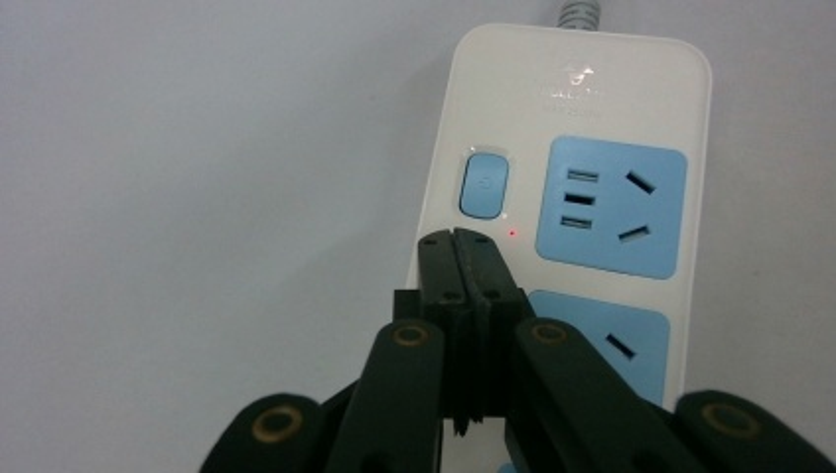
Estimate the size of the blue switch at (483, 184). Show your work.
Actual span ≈ 1.8 cm
Edges: (477, 218), (490, 154)
Span in the image = √((490 - 477)² + (218 - 154)²) = 65 px
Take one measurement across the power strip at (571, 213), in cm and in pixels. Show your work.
Actual span ≈ 7.0 cm
Edges: (425, 199), (696, 225)
Span in the image = √((696 - 425)² + (225 - 199)²) = 272 px
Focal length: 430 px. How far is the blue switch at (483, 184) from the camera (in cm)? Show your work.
Distance from the camera = focal length × actual span / span in the image = 430 × 1.8 / 65 = 11.9 cm
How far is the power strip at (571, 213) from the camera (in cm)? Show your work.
Distance from the camera = focal length × actual span / span in the image = 430 × 7.0 / 272 = 11.1 cm
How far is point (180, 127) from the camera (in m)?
0.17
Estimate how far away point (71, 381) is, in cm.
15.2
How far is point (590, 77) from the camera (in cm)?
11.8
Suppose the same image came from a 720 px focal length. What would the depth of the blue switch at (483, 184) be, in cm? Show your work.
Distance from the camera = focal length × actual span / span in the image = 720 × 1.8 / 65 = 19.9 cm
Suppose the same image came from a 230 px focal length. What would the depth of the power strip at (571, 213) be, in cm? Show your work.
Distance from the camera = focal length × actual span / span in the image = 230 × 7.0 / 272 = 5.9 cm
